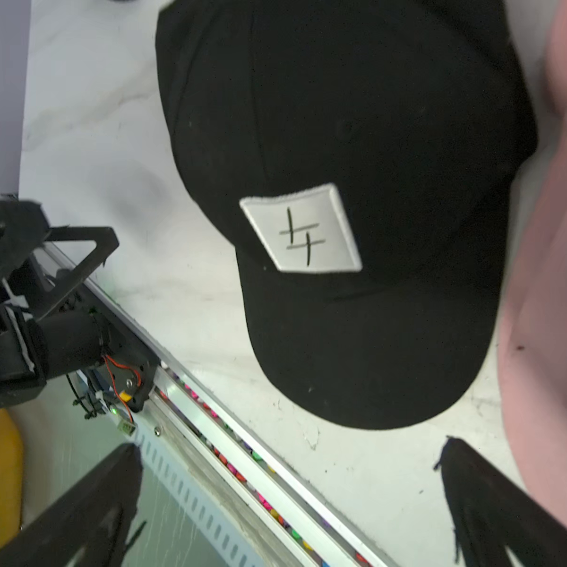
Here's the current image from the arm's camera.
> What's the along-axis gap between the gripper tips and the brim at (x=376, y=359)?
Along the tool axis, the brim at (x=376, y=359) sits beyond the tool tip by 9.4 cm.
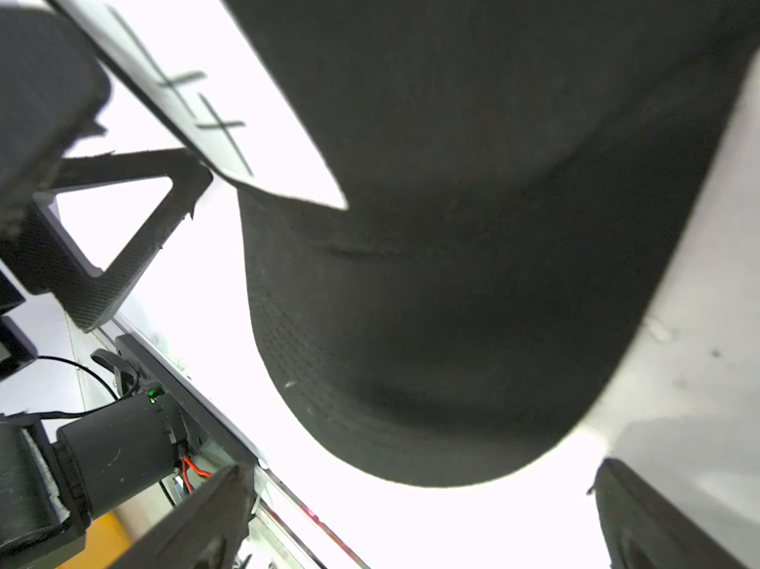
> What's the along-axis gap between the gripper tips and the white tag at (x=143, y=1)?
Along the tool axis, the white tag at (x=143, y=1) sits beyond the tool tip by 1.1 cm.
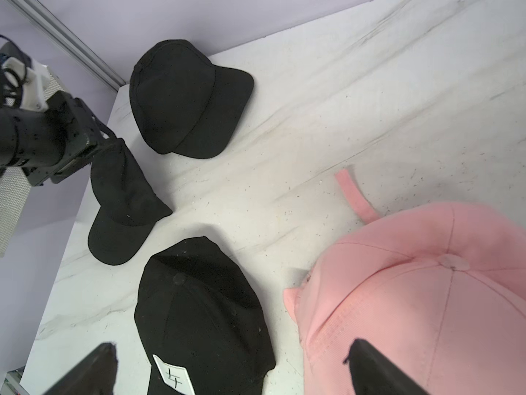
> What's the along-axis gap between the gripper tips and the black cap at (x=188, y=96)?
Along the tool axis, the black cap at (x=188, y=96) sits beyond the tool tip by 40.4 cm.
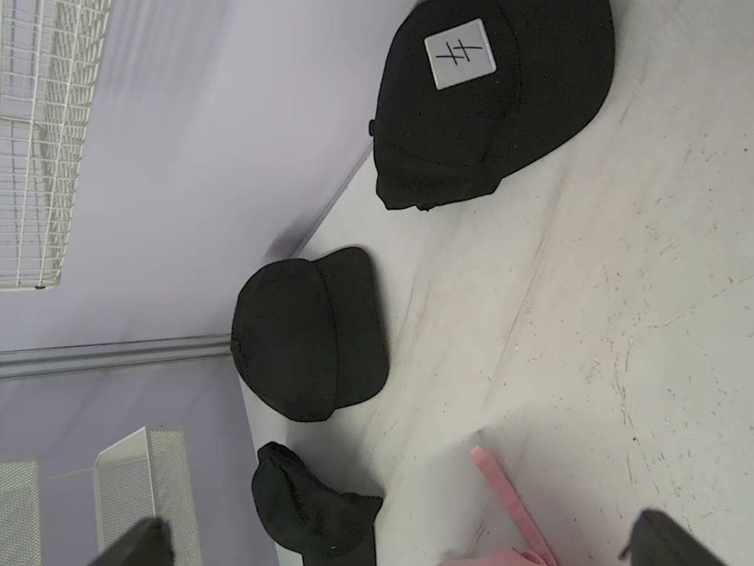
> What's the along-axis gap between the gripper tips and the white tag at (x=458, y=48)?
Along the tool axis, the white tag at (x=458, y=48) sits beyond the tool tip by 37.5 cm.
